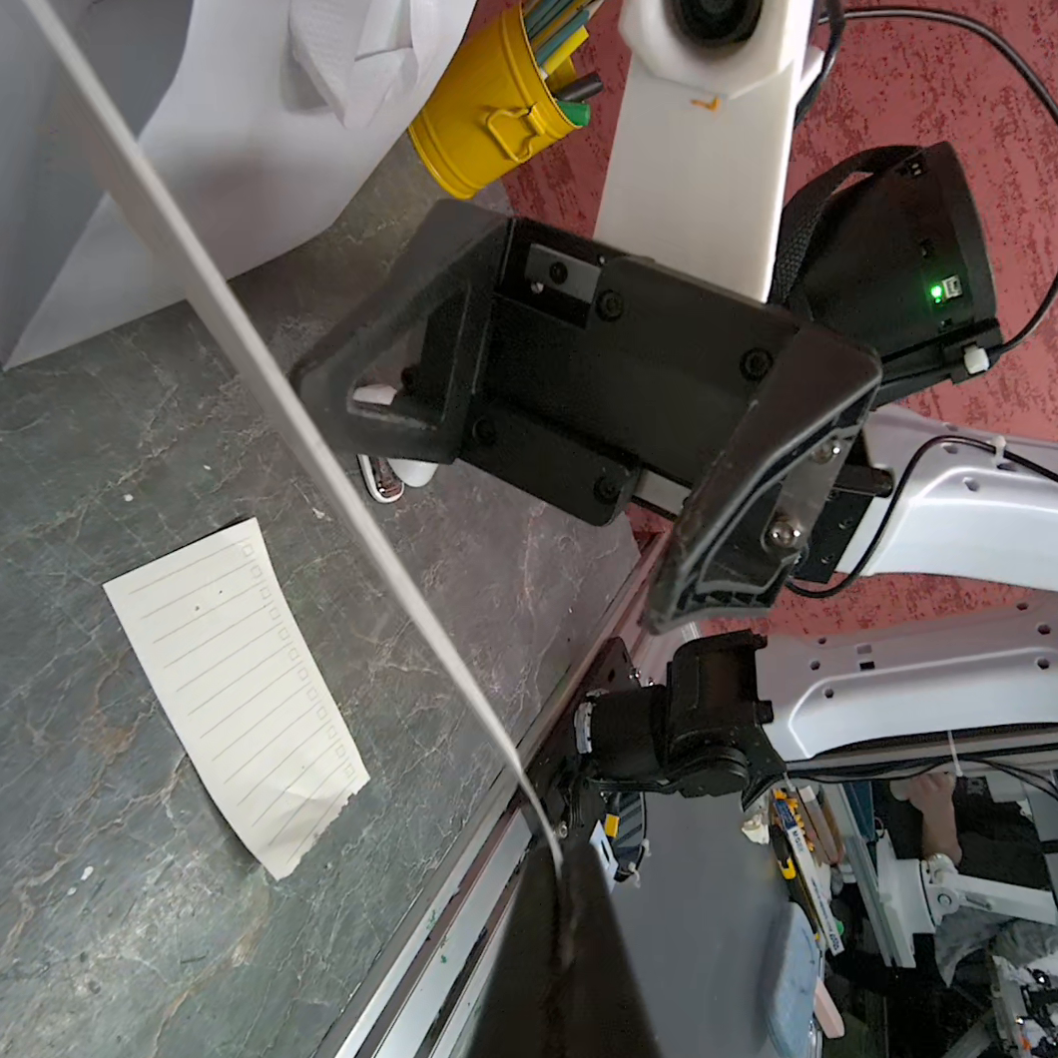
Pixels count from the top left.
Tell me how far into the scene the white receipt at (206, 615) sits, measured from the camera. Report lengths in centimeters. 28.5
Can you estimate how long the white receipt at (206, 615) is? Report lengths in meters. 0.131
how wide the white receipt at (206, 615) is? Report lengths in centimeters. 6.6
